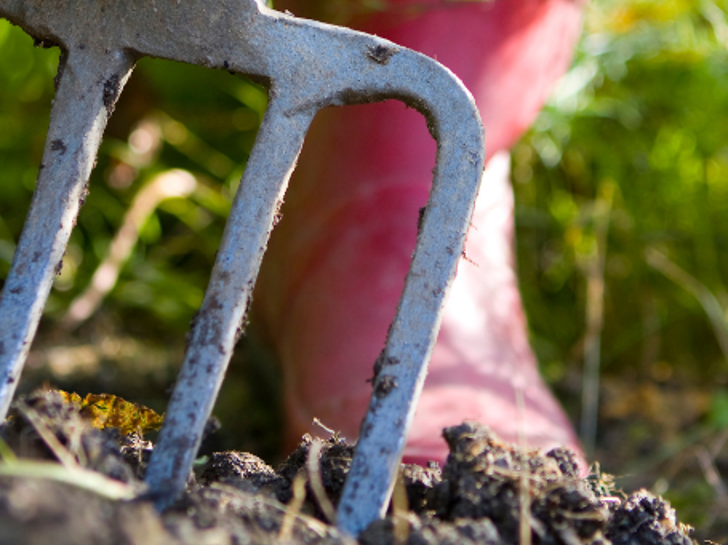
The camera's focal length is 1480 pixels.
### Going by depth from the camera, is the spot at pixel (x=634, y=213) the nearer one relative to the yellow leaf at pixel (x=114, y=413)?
No.

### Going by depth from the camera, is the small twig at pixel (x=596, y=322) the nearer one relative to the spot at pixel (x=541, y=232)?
Yes.

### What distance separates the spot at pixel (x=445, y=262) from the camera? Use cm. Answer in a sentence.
The estimated depth of the spot at pixel (x=445, y=262) from the camera is 41.3 cm.

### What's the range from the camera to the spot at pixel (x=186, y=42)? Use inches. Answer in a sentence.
The spot at pixel (x=186, y=42) lies at roughly 17.2 in from the camera.

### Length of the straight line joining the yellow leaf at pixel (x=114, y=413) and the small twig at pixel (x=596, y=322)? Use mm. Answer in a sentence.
The real-world distance between the yellow leaf at pixel (x=114, y=413) and the small twig at pixel (x=596, y=322) is approximately 319 mm.

